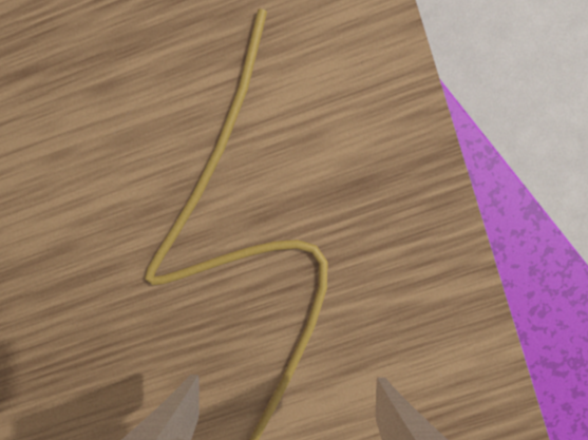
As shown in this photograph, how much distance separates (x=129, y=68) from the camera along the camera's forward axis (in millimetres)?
205

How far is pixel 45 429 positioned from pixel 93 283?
90 millimetres

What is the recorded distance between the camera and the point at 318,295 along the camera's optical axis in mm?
212

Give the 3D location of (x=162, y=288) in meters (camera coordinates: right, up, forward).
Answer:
(-0.070, -0.036, 0.217)

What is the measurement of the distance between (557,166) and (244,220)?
1.096 metres

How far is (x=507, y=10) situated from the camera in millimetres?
1010

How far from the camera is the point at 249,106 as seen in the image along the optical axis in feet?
0.676

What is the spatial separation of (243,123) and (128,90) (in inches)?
2.37

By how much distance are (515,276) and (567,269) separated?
26mm

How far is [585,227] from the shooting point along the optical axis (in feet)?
3.504

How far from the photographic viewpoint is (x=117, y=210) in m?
0.213

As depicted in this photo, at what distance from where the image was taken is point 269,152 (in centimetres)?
20.8

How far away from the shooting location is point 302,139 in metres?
0.208

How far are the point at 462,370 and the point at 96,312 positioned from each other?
19.8 centimetres

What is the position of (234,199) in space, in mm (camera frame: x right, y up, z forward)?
(-31, 10, 211)

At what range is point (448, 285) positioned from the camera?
0.215m

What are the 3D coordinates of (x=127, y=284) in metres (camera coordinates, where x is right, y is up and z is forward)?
(-0.089, -0.034, 0.217)
